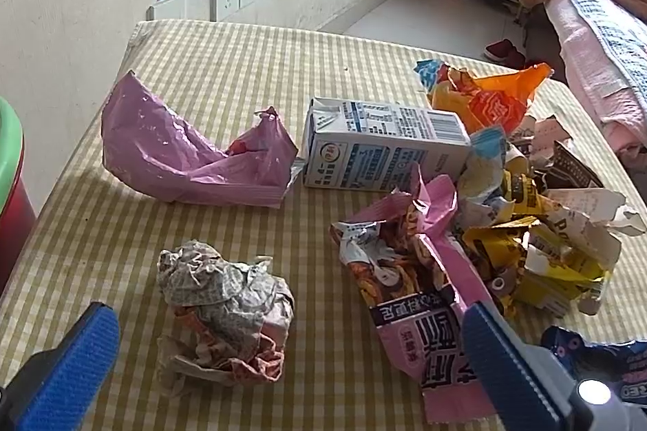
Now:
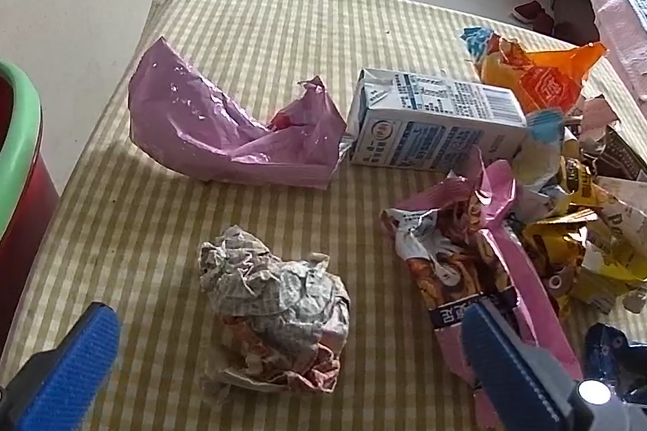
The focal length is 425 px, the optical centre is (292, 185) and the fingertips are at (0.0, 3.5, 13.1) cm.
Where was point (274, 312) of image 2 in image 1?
[218, 301]
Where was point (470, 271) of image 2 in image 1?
[409, 273]
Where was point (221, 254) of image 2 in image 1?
[176, 256]
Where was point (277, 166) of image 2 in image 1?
[233, 187]
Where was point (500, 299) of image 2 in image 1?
[440, 297]
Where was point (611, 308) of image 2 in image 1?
[566, 313]
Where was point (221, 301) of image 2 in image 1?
[172, 293]
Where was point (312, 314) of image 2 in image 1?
[253, 305]
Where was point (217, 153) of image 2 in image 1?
[178, 174]
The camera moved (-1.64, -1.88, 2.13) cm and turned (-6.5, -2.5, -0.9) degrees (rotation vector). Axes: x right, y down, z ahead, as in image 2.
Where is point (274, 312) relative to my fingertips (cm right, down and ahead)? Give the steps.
Match in image 1: (218, 301)
Lens distortion: small
Without the rotation = (218, 301) rotated by (6.5, 2.5, 0.9) degrees = (237, 249)
Shift in y = 249 - 312 = -63 px
Pixels from centre = 249 - 185 = 64 px
Depth = (focal length * move down - pixels from centre * move ahead) / shift = (425 * (-1.88) - 64 * 2.13) / (-63) = (-799 - 136.32) / (-63) = -935.32 / (-63) = 14.8 cm
Right of the camera ≈ -0.6 cm
Down from the camera ≈ 4.6 cm
Offset = (right, down, depth) - fingertips = (-0.6, 4.6, 14.8) - (0.0, 3.5, 13.1) = (-0.6, 1.1, 1.7) cm
Between the fingers? maybe
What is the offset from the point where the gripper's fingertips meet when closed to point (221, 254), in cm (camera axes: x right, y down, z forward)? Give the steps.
Match in image 1: (176, 256)
Lens distortion: small
Without the rotation = (176, 256) rotated by (6.5, 2.5, 0.9) degrees = (196, 205)
Shift in y = 205 - 254 = -49 px
Pixels from centre = 205 - 185 = 20 px
Depth = (focal length * move down - pixels from centre * move ahead) / shift = (425 * (-1.88) - 20 * 2.13) / (-49) = (-799 - 42.6) / (-49) = -841.6 / (-49) = 17.2 cm
Right of the camera = (x - centre x) * depth / focal length = (221 - 292) * 17.2 / 425 = -2.9 cm
Down from the camera = (y - centre y) * depth / focal length = (254 - 185) * 17.2 / 425 = 2.8 cm
Offset = (right, down, depth) - fingertips = (-2.9, 2.8, 17.2) - (0.0, 3.5, 13.1) = (-2.9, -0.7, 4.1) cm
Between the fingers? no
